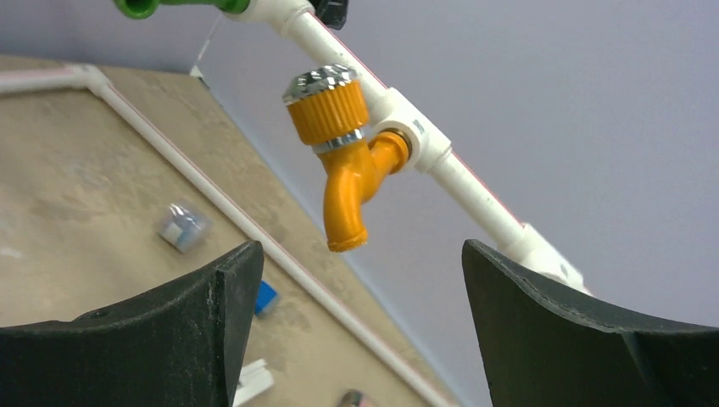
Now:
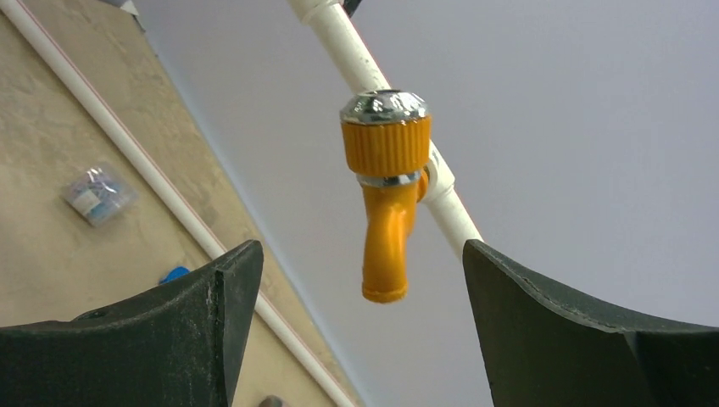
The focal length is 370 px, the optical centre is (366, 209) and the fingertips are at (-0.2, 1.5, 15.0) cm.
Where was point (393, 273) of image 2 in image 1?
[347, 224]
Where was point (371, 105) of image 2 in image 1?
[297, 82]
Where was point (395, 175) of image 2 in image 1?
[334, 138]
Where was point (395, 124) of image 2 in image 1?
[318, 92]
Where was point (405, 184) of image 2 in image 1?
[346, 144]
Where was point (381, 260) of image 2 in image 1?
[335, 215]
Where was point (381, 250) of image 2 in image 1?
[335, 206]
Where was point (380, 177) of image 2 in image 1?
[323, 143]
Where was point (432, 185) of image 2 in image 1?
[417, 150]
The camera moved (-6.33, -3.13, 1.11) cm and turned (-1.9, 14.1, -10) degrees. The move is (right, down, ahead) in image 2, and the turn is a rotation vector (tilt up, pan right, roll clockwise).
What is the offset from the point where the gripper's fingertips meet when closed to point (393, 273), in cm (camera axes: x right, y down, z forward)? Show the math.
In image 1: (347, 224)
Lens distortion: small
With the camera's turn undone = (347, 224) rotated by (1.9, -14.1, 10) degrees = (252, 200)
Parallax in x = 252 - 393 = -141 px
Pixels from centre = 252 - 366 = -114 px
Depth = (focal length * move right - pixels from centre * move ahead) / parallax = (370 * (-6.33) - (-114) * 1.11) / (-141) = (-2342.1 - (-126.54)) / (-141) = -2215.56 / (-141) = 15.7 cm
Right of the camera = (x - centre x) * depth / focal length = (393 - 366) * 15.7 / 370 = 1.1 cm
Down from the camera = (y - centre y) * depth / focal length = (273 - 209) * 15.7 / 370 = 2.7 cm
Offset = (right, down, depth) - fingertips = (1.1, 2.7, 15.7) - (-0.2, 1.5, 15.0) = (1.3, 1.2, 0.7) cm
If I closed now, would that point be between the fingertips? maybe
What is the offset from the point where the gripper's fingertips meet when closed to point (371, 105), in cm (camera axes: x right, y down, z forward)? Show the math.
In image 1: (297, 82)
Lens distortion: small
With the camera's turn undone = (297, 82) rotated by (1.9, -14.1, 10) degrees = (222, 39)
Parallax in x = 222 - 371 = -149 px
Pixels from centre = 222 - 366 = -144 px
Depth = (focal length * move right - pixels from centre * move ahead) / parallax = (370 * (-6.33) - (-144) * 1.11) / (-149) = (-2342.1 - (-159.84)) / (-149) = -2182.26 / (-149) = 14.6 cm
Right of the camera = (x - centre x) * depth / focal length = (371 - 366) * 14.6 / 370 = 0.2 cm
Down from the camera = (y - centre y) * depth / focal length = (105 - 209) * 14.6 / 370 = -4.1 cm
Offset = (right, down, depth) - fingertips = (0.2, -4.1, 14.6) - (-0.2, 1.5, 15.0) = (0.4, -5.6, -0.4) cm
If I closed now, would that point be between the fingertips? no
